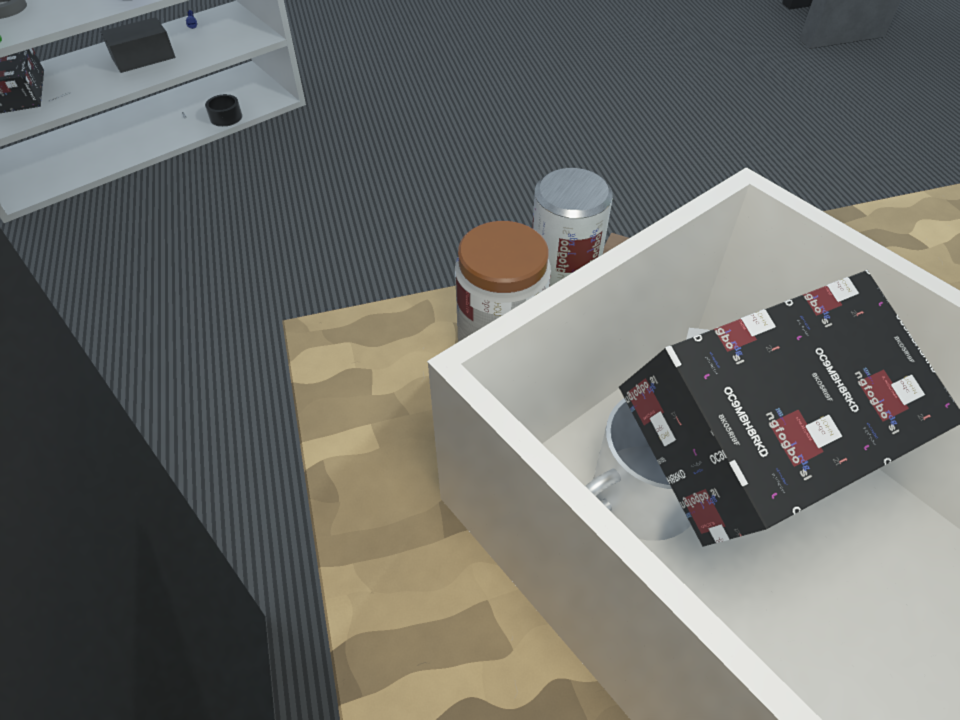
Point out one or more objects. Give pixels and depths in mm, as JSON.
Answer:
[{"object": "can", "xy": [572, 218], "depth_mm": 582}]

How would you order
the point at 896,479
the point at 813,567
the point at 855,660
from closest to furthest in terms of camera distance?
the point at 855,660 < the point at 813,567 < the point at 896,479

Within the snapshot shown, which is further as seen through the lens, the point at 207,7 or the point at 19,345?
the point at 207,7

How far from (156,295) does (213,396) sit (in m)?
0.36

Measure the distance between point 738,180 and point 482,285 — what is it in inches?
8.12

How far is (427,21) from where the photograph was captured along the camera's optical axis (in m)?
2.50

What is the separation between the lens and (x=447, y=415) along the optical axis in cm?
43.9

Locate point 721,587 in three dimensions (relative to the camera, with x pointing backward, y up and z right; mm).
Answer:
(-503, -162, 172)

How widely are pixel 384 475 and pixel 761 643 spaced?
0.30 meters

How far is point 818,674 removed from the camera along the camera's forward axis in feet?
1.53

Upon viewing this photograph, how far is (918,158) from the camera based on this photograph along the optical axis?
198.6 cm

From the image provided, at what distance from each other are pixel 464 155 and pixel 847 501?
164.2 cm

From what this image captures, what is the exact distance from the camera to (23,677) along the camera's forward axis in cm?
43.1

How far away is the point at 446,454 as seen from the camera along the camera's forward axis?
0.48 metres

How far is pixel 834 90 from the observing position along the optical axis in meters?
2.21

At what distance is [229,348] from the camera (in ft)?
5.09

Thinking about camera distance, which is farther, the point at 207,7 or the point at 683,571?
the point at 207,7

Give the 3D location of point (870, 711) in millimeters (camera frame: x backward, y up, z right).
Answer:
(-451, -224, 249)
